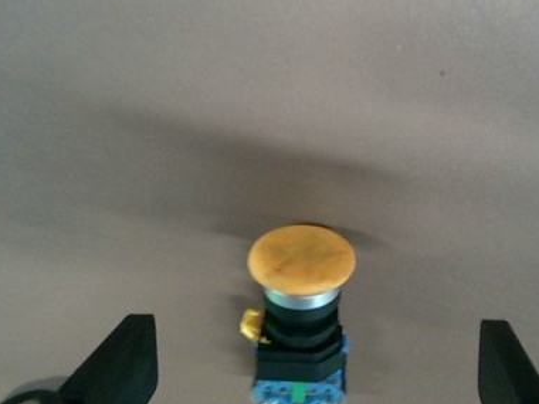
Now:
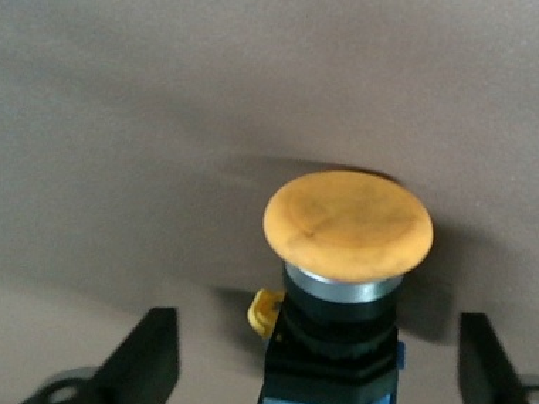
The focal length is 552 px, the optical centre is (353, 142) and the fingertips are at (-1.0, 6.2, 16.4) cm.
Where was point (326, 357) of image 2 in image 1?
[295, 348]
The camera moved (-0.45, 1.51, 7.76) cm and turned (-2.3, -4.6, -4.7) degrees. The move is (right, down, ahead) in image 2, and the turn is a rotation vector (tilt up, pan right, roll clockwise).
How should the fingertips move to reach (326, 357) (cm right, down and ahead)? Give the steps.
Match in image 1: (295, 348)
Lens distortion: small
Without the rotation = (295, 348) rotated by (2.3, 4.6, 4.7) degrees = (325, 318)
Parallax in y = 318 − 357 = -39 px
Pixels from centre = 318 − 142 = 176 px
Depth = (focal length × move down − pixels from centre × move ahead) ÷ parallax = (552 × 1.51 − 176 × 7.76) ÷ (-39) = (833.52 − 1365.76) ÷ (-39) = -532.24 ÷ (-39) = 13.6 cm
Right of the camera = (x − centre x) × depth ÷ focal length = (326 − 353) × 13.6 ÷ 552 = -0.7 cm
Down from the camera = (y − centre y) × depth ÷ focal length = (357 − 142) × 13.6 ÷ 552 = 5.3 cm
Offset = (right, down, depth) − fingertips = (-0.7, 5.3, 13.6) − (-1.0, 6.2, 16.4) = (0.3, -0.9, -2.8) cm
Between the fingers? maybe
